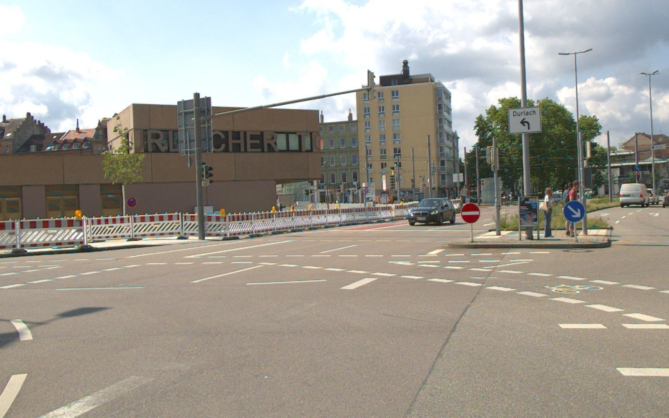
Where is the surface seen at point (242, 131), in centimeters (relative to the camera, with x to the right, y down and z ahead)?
(-616, -491, 4350)

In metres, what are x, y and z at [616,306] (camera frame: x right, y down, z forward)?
(3.80, 1.25, 8.72)

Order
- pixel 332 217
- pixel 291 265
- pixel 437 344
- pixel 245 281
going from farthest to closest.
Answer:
pixel 332 217 → pixel 291 265 → pixel 245 281 → pixel 437 344

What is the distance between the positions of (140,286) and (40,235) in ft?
58.6

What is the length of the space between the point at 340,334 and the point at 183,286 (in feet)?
17.5

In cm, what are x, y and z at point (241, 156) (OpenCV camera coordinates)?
(-619, -339, 4350)

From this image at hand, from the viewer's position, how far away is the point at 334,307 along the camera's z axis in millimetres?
9056

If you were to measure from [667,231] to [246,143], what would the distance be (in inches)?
1092

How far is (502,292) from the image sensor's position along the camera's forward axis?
10093 millimetres

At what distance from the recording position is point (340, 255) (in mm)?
17206

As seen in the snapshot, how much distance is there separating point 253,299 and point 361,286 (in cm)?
211

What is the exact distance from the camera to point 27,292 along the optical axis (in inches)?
462

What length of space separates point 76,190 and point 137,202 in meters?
3.54

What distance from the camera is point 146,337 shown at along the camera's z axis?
7.26m

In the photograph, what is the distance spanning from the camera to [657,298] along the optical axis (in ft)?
30.4

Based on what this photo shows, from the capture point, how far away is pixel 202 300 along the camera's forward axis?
986 cm

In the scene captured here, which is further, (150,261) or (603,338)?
(150,261)

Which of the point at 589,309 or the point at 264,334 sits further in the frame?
the point at 589,309

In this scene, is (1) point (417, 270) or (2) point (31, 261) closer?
(1) point (417, 270)

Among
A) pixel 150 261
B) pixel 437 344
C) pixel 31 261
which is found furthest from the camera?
pixel 31 261

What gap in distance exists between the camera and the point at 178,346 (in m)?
6.84

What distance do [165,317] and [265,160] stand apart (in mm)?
36215

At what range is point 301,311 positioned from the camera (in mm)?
8776
